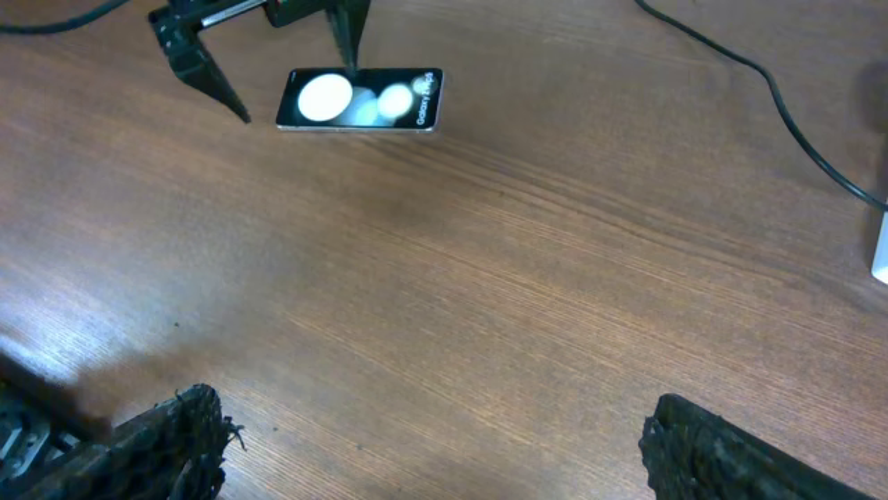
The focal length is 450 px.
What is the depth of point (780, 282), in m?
0.328
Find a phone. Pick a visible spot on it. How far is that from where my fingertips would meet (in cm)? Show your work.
Where the fingertips would meet: pixel (439, 414), depth ≈ 9.5 cm
Phone: pixel (380, 99), depth ≈ 44.4 cm
Ahead = object depth − fingertip depth = 44.4 − 9.5 = 34.9 cm
Right of the fingertips ≈ -5.8 cm
Down from the fingertips ≈ -18.2 cm
Straight-line distance = √(ahead² + right² + down²) = √(34.9² + (-5.8)² + (-18.2)²) = 39.8 cm
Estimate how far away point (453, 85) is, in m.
0.439
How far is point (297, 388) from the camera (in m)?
0.363
